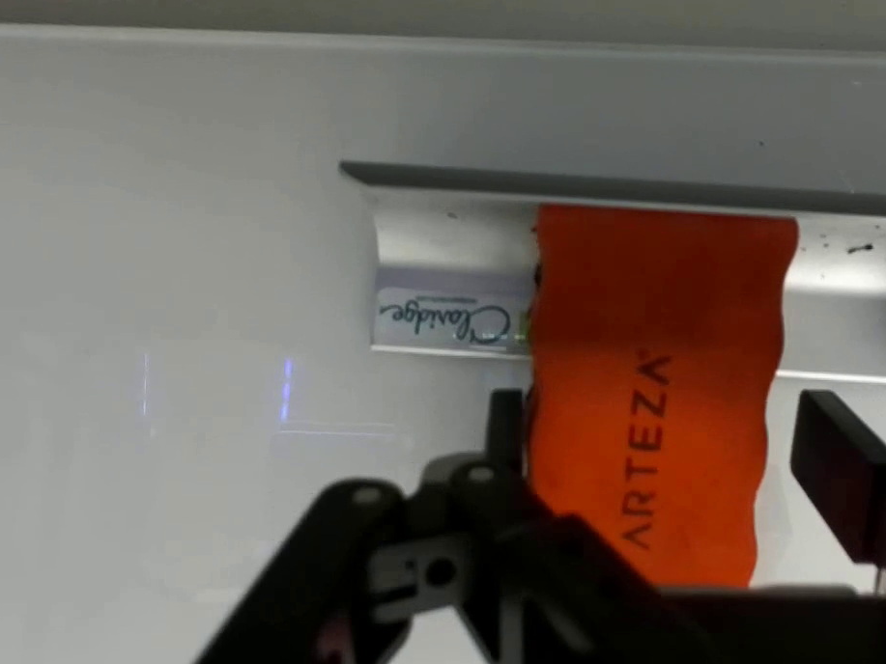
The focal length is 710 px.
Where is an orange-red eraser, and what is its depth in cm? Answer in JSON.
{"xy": [657, 290], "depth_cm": 15.0}
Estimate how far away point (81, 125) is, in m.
0.215
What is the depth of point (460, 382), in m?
0.214
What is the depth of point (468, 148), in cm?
21.0
